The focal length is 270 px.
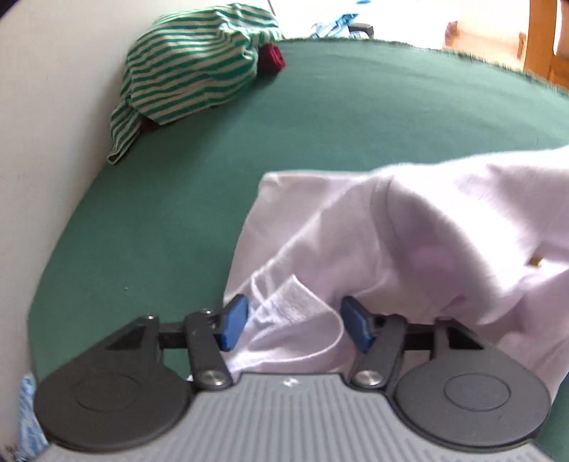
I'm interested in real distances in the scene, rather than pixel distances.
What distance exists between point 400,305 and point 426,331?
36 mm

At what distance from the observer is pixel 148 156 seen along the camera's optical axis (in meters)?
0.347

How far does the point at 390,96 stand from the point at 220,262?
22.6 cm

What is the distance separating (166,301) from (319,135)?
0.669 feet

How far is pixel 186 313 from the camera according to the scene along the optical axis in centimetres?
19.5

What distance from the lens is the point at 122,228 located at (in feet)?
0.942

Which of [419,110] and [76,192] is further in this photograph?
[76,192]

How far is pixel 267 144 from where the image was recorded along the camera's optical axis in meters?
0.254

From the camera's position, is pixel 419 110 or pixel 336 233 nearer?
pixel 336 233

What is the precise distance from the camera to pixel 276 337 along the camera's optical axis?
126 mm

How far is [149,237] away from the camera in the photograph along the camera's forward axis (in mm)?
256

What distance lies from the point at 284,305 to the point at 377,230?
2.25 inches

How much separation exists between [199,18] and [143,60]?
12.0cm

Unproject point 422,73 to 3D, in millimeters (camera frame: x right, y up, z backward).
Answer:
(145, 182, -230)

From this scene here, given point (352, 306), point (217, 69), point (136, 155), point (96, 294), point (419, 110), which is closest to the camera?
point (352, 306)

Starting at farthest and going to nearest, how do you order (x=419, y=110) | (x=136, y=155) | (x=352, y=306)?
(x=136, y=155)
(x=419, y=110)
(x=352, y=306)

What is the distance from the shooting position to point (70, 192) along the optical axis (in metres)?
0.379

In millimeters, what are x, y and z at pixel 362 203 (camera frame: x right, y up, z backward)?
(32, 15, -120)

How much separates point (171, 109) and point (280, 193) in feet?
1.023

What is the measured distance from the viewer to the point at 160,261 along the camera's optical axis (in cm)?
23.3

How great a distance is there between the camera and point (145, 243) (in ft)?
0.833

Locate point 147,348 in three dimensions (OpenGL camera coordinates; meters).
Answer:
(-0.044, -0.034, -0.066)

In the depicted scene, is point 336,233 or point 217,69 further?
point 217,69
